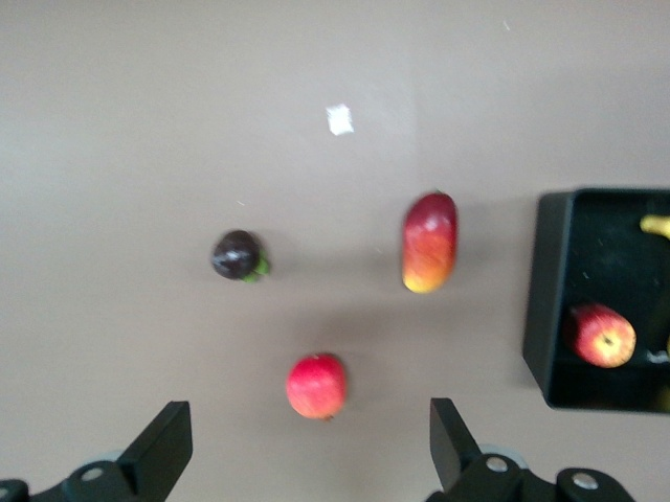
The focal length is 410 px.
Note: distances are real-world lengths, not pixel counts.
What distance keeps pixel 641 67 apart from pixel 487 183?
205 millimetres

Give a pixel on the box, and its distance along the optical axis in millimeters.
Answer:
(545, 292), 460 millimeters

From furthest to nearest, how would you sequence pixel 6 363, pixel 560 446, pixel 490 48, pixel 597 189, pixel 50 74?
1. pixel 6 363
2. pixel 560 446
3. pixel 50 74
4. pixel 490 48
5. pixel 597 189

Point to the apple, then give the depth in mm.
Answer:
(600, 334), 455 mm

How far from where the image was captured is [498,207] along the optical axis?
1.624 ft

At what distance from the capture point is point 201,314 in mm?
555

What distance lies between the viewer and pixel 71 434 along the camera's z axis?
61.4 centimetres

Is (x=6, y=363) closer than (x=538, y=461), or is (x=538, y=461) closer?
(x=538, y=461)

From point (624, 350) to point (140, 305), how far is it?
608 mm

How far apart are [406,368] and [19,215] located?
56.6 cm

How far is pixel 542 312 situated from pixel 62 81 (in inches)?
25.76

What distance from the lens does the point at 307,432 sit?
577mm

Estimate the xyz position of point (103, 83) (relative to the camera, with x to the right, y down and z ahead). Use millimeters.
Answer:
(-295, -217, 505)

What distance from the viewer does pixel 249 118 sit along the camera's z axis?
1.635 feet

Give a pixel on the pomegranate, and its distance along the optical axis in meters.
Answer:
[317, 384], 0.489 meters

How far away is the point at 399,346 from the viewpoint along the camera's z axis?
53.8cm

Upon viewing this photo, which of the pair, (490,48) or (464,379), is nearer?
(490,48)

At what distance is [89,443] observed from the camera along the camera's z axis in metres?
0.614

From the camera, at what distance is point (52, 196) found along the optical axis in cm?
53.9

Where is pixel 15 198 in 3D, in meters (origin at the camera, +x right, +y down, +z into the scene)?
(-0.438, -0.078, 0.545)
